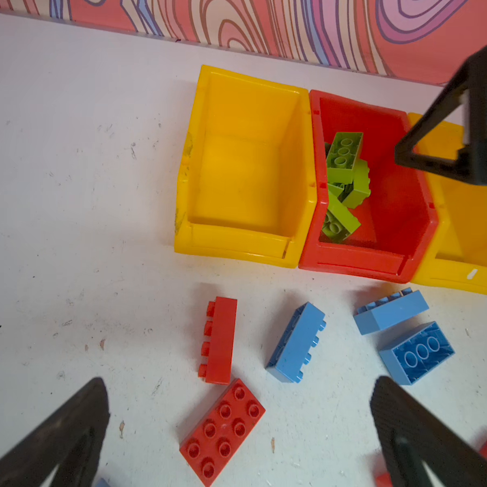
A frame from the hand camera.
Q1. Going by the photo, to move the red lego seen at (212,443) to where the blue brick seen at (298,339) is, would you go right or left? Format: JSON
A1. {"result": "right"}

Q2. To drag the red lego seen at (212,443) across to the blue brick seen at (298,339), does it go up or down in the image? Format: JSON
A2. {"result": "up"}

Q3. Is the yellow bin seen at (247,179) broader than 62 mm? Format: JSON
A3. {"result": true}

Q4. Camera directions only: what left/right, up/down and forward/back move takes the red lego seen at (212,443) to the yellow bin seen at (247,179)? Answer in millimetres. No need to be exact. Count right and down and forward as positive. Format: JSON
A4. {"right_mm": 30, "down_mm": -211, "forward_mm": 125}

